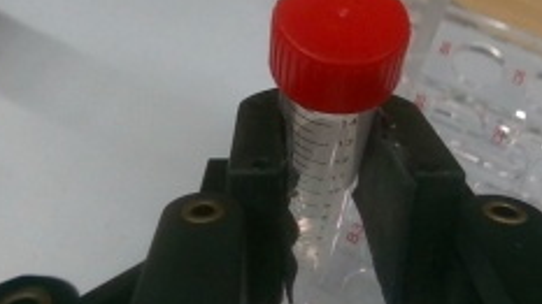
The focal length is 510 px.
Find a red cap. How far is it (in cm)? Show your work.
Pixel: (340, 31)
Edges: (271, 44), (408, 44)
Apparent size = 408 - 271 = 137 px
Actual size ≈ 1.7 cm
Distance = focal length · actual size / apparent size = 510 · 1.7 / 137 = 6.3 cm
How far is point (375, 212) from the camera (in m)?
0.087
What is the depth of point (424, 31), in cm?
15.7
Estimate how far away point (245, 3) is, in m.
0.276
